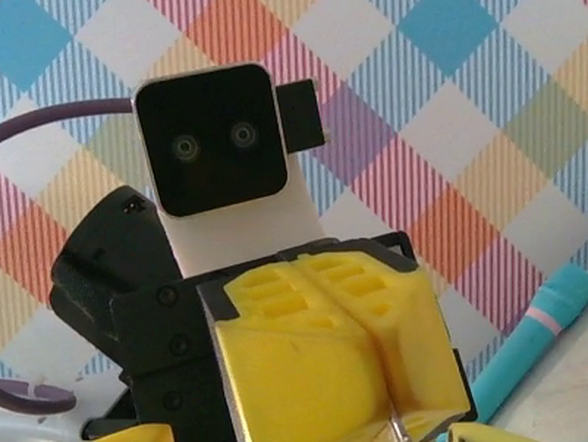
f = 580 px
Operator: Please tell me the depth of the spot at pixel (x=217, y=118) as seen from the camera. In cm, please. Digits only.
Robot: 17.4
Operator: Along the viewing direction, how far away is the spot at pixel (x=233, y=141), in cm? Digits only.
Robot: 17.7
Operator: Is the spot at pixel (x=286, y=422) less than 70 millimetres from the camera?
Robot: no
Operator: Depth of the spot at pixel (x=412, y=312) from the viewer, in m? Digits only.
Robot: 0.116
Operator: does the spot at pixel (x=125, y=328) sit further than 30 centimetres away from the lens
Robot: no
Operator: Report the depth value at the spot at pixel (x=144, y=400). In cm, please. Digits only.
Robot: 16.9
